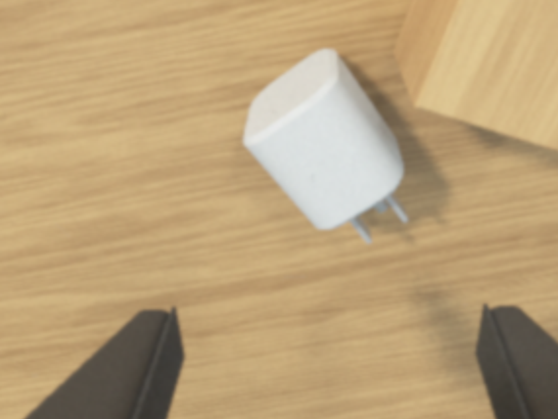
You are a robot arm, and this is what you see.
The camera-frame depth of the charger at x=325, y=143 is one hundred fifty millimetres.
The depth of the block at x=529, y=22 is one hundred twenty-five millimetres.
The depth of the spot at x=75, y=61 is one hundred eighty-two millimetres.
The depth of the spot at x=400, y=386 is two hundred forty-six millimetres.
